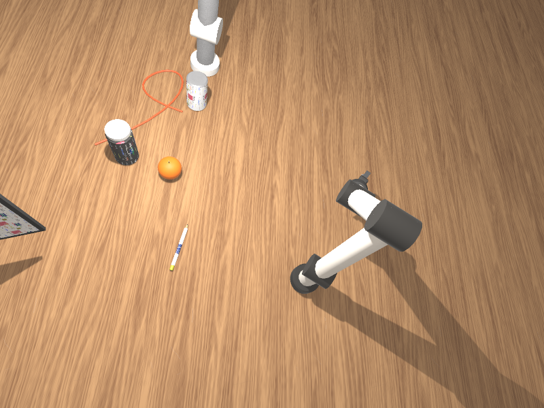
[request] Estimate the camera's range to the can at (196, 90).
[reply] 100.2 cm
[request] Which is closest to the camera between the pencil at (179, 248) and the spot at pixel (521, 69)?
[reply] The pencil at (179, 248)
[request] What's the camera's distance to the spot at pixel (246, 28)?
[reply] 129.6 cm
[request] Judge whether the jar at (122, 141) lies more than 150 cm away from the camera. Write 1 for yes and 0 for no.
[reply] 0
